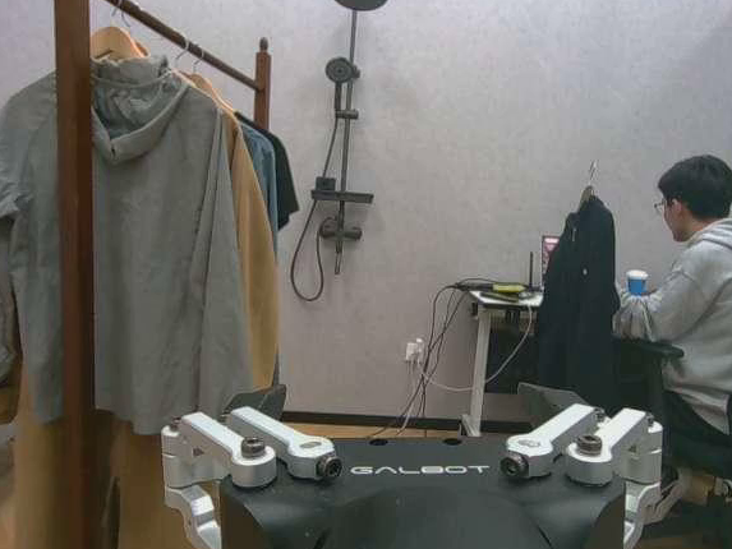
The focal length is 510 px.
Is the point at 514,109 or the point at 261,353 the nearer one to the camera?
the point at 261,353

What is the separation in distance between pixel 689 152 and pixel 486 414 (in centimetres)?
159.4

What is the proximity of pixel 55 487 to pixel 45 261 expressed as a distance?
471 mm

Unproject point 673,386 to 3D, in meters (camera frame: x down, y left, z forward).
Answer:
(0.341, -0.937, 1.497)

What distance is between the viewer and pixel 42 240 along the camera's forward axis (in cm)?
95.8

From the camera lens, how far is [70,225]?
88.8cm

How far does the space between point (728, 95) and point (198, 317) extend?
264.5 cm

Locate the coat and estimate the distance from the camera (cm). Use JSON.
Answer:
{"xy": [578, 298], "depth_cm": 145.2}

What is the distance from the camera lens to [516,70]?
2321 millimetres

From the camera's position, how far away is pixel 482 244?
7.915 ft

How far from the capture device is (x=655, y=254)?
7.990ft

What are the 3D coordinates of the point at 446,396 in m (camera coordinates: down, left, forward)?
(0.604, -0.399, 2.479)

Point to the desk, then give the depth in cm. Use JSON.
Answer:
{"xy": [501, 307], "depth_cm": 190.7}

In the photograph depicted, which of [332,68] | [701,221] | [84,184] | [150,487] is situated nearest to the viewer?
[84,184]

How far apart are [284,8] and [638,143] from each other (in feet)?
5.796

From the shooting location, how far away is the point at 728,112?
2.358 metres

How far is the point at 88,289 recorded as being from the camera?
0.919 m

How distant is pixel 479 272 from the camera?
7.966 ft

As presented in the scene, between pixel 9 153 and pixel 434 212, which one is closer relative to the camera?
pixel 9 153
